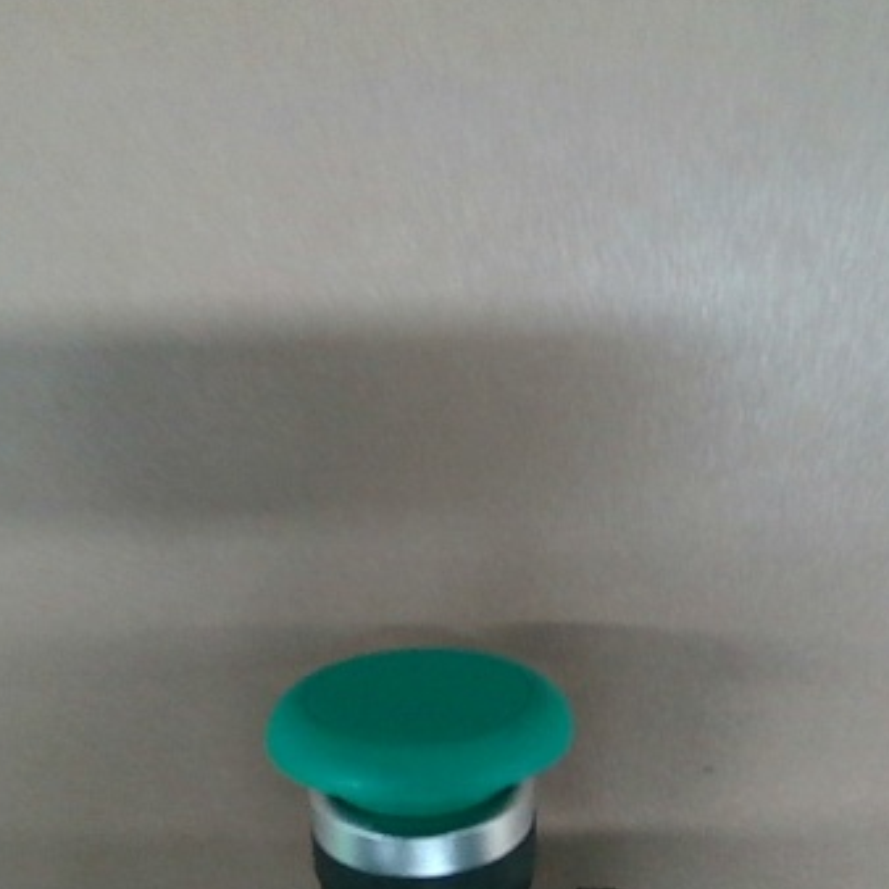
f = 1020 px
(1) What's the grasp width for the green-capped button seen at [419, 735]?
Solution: 4 centimeters.
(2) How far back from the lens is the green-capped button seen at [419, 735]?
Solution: 12 centimeters.
